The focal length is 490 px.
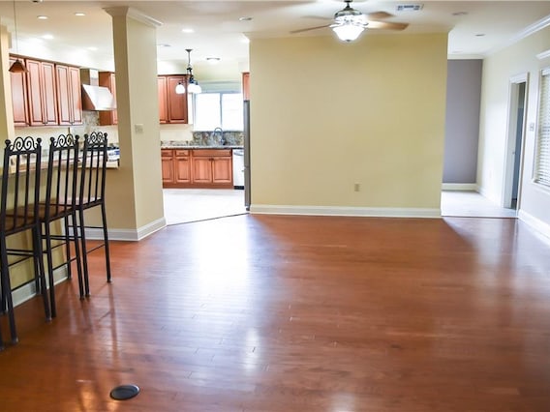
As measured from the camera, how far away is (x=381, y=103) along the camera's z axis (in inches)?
270

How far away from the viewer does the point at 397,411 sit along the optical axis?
7.64 feet

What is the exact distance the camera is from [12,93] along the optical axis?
6.41 metres

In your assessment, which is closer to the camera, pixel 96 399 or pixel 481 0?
pixel 96 399

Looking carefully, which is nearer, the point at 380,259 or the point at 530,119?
the point at 380,259

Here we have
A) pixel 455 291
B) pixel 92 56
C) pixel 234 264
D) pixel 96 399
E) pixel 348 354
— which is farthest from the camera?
pixel 92 56

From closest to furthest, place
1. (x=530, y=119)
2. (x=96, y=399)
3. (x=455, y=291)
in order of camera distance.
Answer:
(x=96, y=399), (x=455, y=291), (x=530, y=119)

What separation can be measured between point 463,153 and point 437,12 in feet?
14.8

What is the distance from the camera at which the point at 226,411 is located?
2343 millimetres

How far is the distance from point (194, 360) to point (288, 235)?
3.19 m

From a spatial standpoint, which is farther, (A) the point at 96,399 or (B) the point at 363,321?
(B) the point at 363,321

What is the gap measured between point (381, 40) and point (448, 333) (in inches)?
185

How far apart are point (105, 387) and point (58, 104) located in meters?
6.02

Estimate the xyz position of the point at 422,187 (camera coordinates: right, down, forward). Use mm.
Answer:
(2102, -269, 6937)

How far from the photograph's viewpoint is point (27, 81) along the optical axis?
22.1 ft

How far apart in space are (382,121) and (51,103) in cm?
490

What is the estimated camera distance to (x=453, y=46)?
26.0 feet

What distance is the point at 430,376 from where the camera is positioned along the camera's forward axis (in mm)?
2647

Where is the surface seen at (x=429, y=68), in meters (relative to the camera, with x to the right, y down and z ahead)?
(2.11, -1.89, 6.67)

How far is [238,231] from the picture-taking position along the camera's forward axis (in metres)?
6.15

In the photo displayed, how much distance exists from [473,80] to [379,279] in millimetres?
6320

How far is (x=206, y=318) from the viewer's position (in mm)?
3441

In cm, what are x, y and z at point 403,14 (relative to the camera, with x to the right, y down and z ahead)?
(145, -215, 549)
